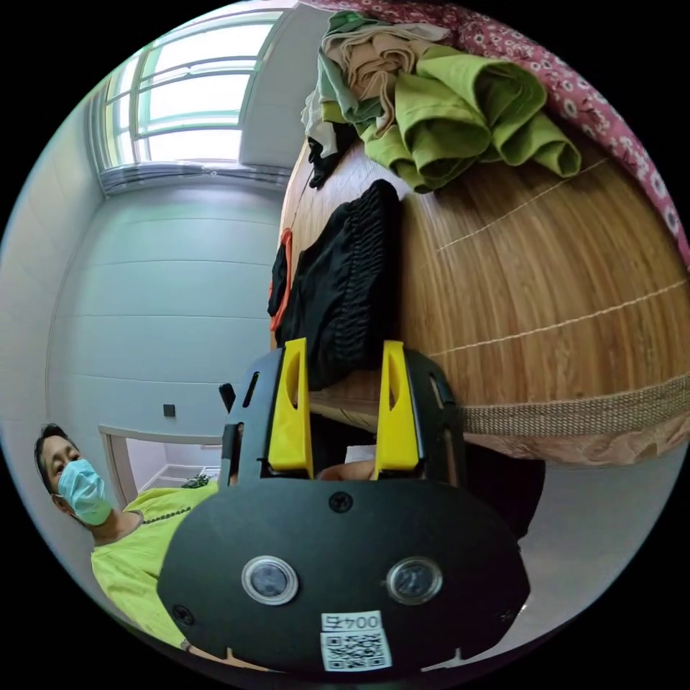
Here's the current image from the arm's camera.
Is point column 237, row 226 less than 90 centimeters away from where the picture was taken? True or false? False
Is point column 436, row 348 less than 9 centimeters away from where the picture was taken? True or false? False
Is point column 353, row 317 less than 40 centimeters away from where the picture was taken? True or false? True
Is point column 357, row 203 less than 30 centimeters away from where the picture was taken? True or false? True
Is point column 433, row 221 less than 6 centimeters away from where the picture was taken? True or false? False
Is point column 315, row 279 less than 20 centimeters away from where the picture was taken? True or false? False
